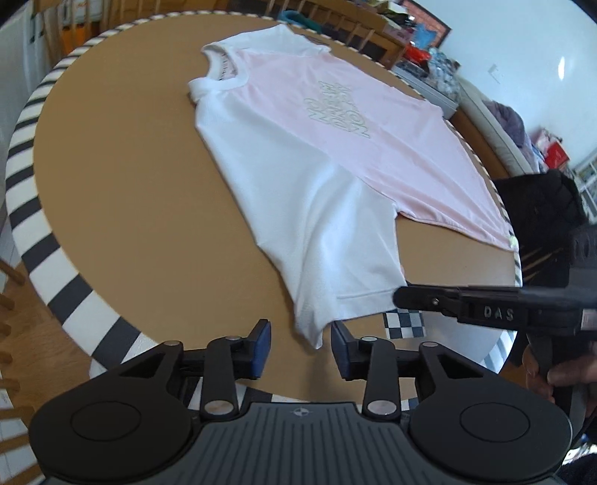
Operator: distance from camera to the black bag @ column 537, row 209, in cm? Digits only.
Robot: 78.7
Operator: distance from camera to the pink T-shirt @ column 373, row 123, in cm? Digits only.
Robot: 35.5
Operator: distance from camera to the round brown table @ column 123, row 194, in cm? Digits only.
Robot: 16.5
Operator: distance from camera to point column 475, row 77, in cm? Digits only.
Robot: 128.7
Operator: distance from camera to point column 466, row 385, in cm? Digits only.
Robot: 6.1
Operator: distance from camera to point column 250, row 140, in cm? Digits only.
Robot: 22.5
